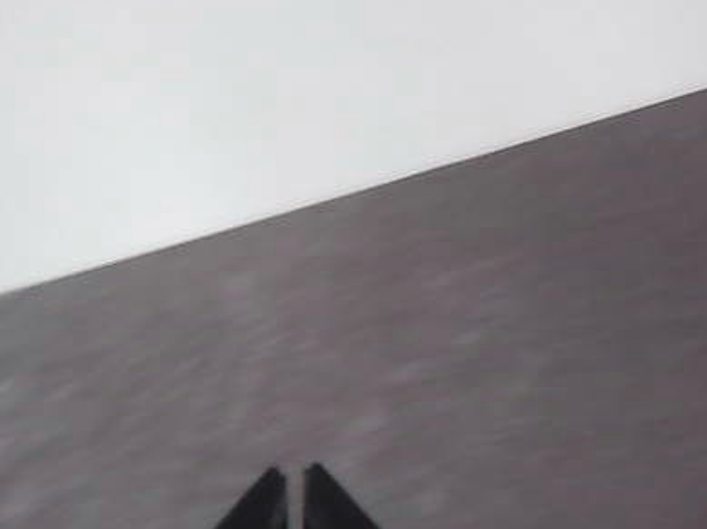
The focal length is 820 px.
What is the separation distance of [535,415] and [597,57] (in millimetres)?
372

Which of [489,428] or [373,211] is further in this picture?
[373,211]

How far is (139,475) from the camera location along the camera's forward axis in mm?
513

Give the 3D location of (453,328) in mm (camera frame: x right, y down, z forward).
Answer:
(66, 42, 545)

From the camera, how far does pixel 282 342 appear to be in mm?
596

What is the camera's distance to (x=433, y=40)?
27.82 inches

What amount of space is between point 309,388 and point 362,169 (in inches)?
11.49

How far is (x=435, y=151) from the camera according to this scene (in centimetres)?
75.8

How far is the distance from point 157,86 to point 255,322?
0.836 ft

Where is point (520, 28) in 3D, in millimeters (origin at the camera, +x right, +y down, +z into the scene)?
(136, -194, 696)

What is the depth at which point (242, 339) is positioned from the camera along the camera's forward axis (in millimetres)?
619

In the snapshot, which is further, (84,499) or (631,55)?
(631,55)

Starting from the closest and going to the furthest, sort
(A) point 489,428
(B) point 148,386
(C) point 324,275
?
(A) point 489,428 → (B) point 148,386 → (C) point 324,275

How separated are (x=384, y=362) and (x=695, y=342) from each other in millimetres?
182

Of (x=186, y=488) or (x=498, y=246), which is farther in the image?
(x=498, y=246)

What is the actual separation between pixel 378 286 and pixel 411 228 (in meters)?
0.082

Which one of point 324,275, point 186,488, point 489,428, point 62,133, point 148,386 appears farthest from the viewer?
point 62,133

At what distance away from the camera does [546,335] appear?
508 millimetres

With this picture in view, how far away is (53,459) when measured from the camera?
56.0cm

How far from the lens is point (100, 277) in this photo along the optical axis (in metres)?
0.813

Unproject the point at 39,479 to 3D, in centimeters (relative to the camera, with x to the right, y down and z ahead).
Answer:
(-21.6, 14.8, 54.6)

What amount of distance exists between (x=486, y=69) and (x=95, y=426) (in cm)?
43.3

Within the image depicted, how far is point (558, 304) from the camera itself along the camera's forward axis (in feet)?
1.738
